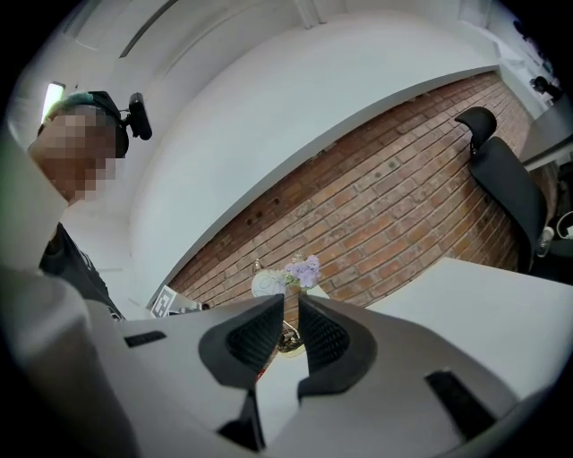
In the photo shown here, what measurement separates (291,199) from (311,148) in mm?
250

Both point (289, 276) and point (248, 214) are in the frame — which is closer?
point (289, 276)

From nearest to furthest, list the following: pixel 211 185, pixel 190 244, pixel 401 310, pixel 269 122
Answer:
1. pixel 401 310
2. pixel 269 122
3. pixel 211 185
4. pixel 190 244

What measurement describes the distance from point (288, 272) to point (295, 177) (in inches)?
17.80

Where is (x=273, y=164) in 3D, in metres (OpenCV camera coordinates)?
(-0.060, -0.270, 0.533)

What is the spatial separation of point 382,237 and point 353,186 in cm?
25.1

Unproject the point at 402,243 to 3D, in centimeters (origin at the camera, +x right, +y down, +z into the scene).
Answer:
(46.7, 6.2, 45.5)

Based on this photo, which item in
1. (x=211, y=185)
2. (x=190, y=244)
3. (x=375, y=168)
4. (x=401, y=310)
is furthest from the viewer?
(x=190, y=244)

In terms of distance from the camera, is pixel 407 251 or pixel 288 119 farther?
pixel 288 119

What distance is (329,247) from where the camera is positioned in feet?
1.877

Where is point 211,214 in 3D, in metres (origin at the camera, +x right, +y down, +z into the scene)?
(-0.402, -0.076, 0.659)

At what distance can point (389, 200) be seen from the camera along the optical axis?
484 mm

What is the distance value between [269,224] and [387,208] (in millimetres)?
547

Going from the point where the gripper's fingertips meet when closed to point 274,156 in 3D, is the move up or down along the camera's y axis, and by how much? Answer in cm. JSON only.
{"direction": "up", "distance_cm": 35.7}

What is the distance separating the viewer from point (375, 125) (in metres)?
0.506

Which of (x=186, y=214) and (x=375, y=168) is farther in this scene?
(x=186, y=214)

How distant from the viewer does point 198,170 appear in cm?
73.9

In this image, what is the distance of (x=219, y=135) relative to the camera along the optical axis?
68.8 cm

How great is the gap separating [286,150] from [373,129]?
1.500 feet

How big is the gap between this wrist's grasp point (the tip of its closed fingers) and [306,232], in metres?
0.517

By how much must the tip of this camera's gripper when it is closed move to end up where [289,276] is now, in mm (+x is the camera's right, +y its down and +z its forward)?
(13, 112, 340)

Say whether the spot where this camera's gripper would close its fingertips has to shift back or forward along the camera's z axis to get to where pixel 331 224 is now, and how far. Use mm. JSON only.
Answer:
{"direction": "forward", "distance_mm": 466}

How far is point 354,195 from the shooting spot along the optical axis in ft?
1.777

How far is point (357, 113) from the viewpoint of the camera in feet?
1.367

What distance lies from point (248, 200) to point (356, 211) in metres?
0.506

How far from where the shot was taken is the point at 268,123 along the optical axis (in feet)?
1.830

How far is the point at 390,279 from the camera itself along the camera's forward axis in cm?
46.1
